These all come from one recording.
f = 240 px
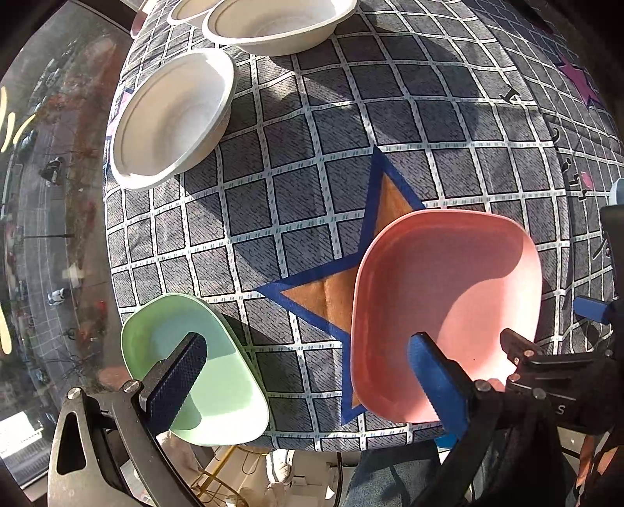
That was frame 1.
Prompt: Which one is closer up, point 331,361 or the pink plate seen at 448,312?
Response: the pink plate seen at 448,312

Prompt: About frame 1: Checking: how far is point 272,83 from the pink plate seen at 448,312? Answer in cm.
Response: 26.1 cm

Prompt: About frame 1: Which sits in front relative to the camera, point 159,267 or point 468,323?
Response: point 468,323

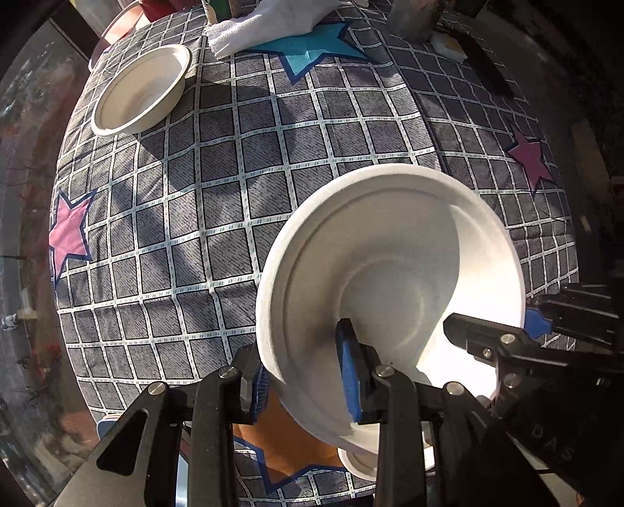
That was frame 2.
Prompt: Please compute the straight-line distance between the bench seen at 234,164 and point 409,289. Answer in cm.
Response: 17.9 cm

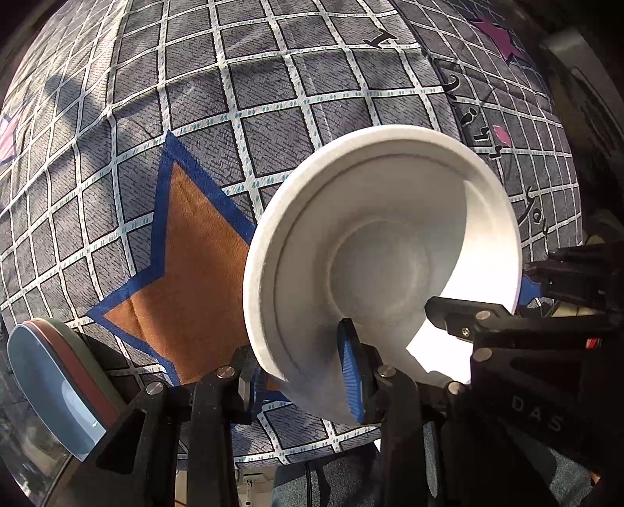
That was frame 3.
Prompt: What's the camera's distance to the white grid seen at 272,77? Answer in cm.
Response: 14.3 cm

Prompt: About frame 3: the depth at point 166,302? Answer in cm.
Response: 15.6 cm

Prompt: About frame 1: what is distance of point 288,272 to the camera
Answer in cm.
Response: 18.7 cm

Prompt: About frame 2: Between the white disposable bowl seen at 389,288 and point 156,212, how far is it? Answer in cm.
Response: 21.7 cm

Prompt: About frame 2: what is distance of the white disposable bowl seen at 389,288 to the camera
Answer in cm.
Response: 14.1 cm

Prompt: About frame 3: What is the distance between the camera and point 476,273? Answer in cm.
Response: 12.1 cm

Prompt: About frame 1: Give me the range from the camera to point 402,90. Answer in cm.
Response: 16.0 cm

